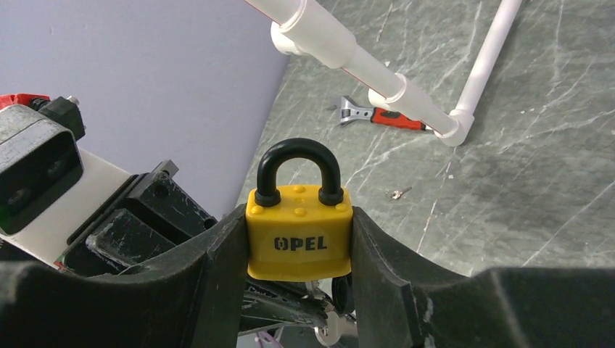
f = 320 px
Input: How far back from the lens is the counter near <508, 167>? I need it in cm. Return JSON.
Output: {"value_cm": 40.4}
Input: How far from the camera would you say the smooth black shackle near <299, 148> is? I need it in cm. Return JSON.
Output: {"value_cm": 11.9}
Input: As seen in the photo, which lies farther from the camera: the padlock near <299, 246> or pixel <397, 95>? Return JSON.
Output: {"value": "pixel <397, 95>"}
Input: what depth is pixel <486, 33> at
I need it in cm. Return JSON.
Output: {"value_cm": 47.1}
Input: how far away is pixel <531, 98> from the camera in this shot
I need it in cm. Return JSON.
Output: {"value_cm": 40.5}
